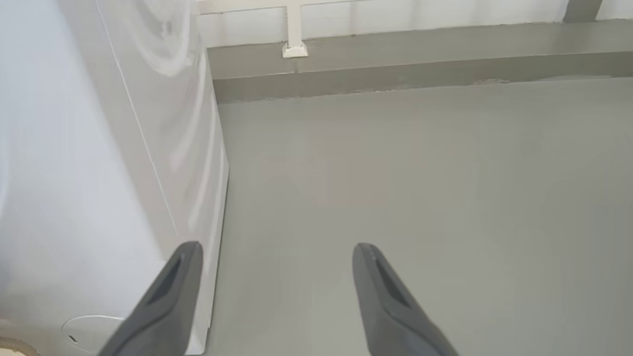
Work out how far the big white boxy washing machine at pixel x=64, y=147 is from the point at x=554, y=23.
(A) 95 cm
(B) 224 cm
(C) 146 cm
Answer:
C
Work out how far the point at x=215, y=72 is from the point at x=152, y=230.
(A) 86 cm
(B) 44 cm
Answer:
A
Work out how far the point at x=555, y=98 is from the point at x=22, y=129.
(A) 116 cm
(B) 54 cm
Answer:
A
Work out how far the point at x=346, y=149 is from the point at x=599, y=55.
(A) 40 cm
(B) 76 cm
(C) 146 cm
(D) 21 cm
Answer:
B
